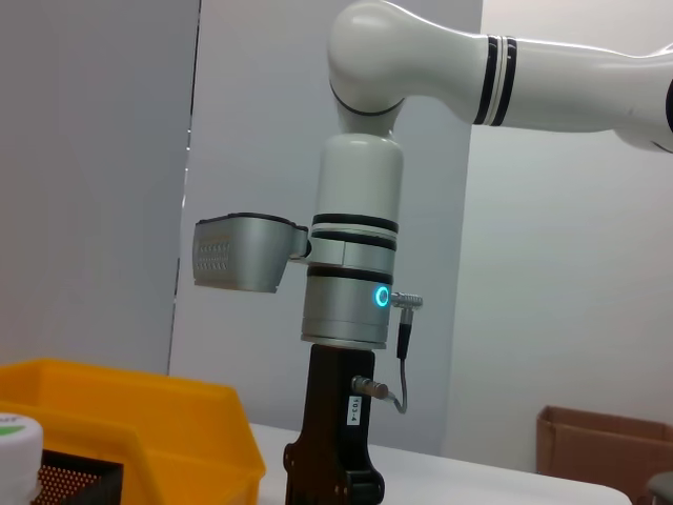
Question: Is the spot at (237, 298) out past 600 mm from the camera?
Answer: Yes.

Question: Determine whether the spot at (545, 367) is positioned farther from the camera than the spot at (161, 201).
Answer: Yes.

Question: Measure how much further back the spot at (566, 287) is relative to the spot at (141, 461). Answer in a sentence.
Answer: That's about 2195 mm.

Question: Which would the camera see as farther away: the spot at (28, 461) or the spot at (647, 311)? Answer in a sentence.
Answer: That's the spot at (647, 311).

